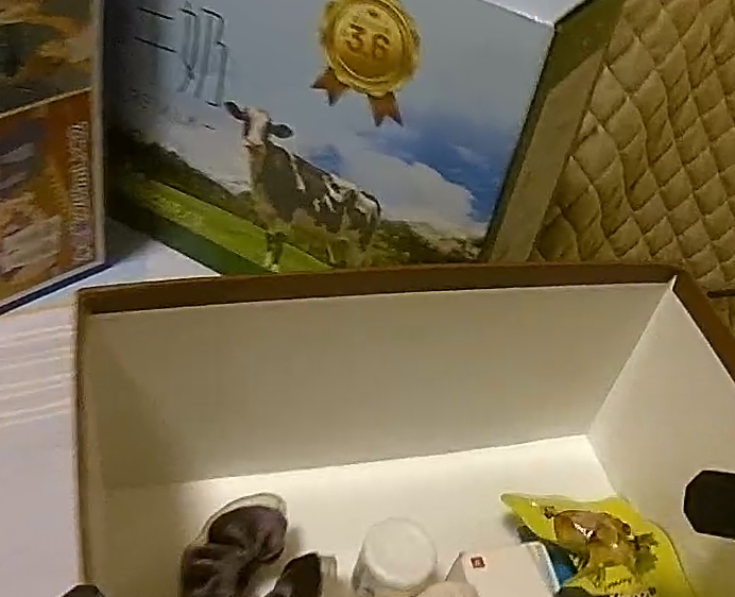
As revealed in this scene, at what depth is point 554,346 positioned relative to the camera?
0.337 m

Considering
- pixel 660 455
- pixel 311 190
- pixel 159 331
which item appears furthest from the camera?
pixel 311 190

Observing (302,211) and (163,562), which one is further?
(302,211)

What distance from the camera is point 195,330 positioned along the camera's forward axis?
0.273 meters

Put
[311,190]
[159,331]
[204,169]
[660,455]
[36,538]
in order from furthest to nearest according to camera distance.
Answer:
[204,169], [311,190], [660,455], [36,538], [159,331]

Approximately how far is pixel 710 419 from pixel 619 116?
29.4 cm

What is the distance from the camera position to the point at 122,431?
11.77 inches

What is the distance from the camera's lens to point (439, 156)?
1.079ft

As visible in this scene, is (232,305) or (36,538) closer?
(232,305)

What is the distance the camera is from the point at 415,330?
1.002 ft

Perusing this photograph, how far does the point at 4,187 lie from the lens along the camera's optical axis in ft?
1.138

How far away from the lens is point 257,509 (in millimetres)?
288

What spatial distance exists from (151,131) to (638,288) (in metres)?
0.257

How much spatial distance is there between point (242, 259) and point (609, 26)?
0.225 meters

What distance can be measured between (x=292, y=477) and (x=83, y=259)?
0.563 ft

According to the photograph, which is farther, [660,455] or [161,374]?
[660,455]

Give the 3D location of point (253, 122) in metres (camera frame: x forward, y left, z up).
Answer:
(0.371, 0.053, 0.085)

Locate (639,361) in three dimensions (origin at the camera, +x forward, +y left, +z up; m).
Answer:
(0.354, -0.127, -0.027)

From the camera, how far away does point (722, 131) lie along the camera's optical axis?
23.45 inches

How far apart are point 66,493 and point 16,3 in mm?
213

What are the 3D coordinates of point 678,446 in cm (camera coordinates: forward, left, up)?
(33.0, -13.9, -6.2)

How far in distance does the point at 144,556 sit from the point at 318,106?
207 mm

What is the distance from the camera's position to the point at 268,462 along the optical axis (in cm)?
33.9
